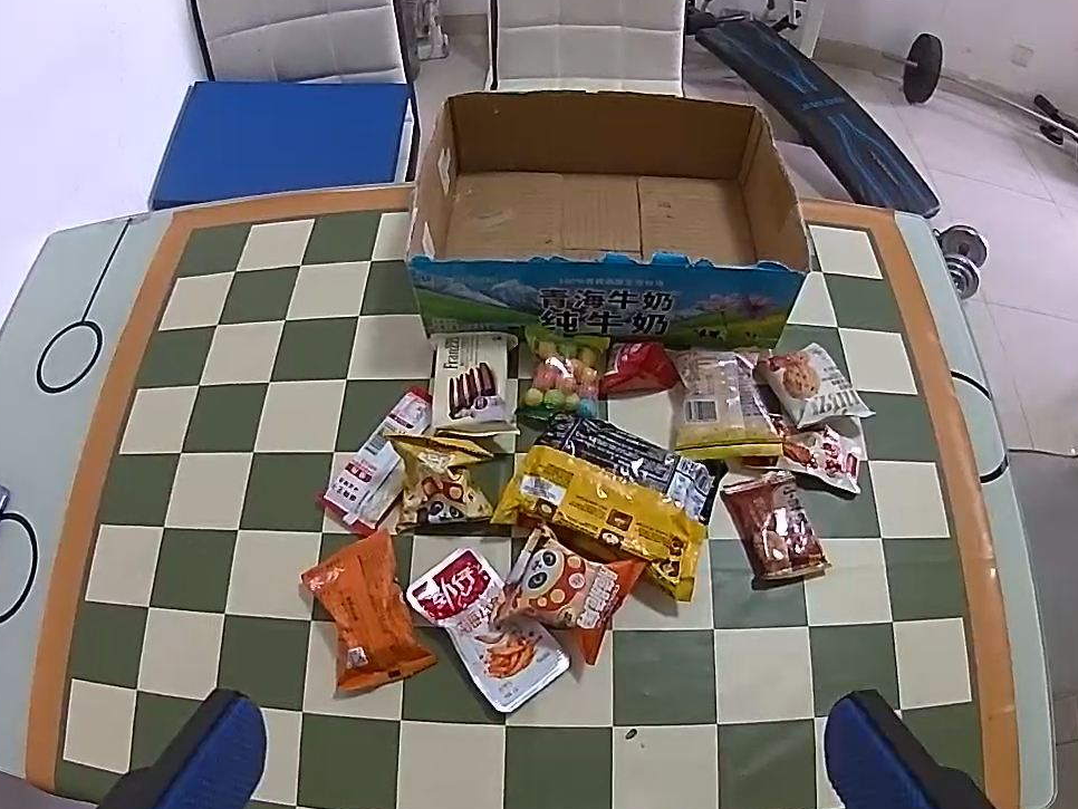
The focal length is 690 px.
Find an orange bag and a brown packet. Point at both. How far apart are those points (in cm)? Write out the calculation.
Orange bag: at (371, 613), depth ≈ 51.3 cm
Brown packet: at (775, 528), depth ≈ 55.6 cm
Offset across the image ≈ 33.6 cm
Depth offset = 55.6 - 51.3 = 4.3 cm
Total distance = sqrt(offset across the image^2 + depth offset^2) = sqrt(33.6^2 + 4.3^2) = 33.9 cm
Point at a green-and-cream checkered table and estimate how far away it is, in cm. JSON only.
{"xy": [815, 662], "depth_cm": 52.2}
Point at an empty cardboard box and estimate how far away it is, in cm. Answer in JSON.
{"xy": [604, 204], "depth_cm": 70.6}
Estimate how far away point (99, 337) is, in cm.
66.2
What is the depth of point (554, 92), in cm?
63.5
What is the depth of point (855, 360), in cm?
63.6
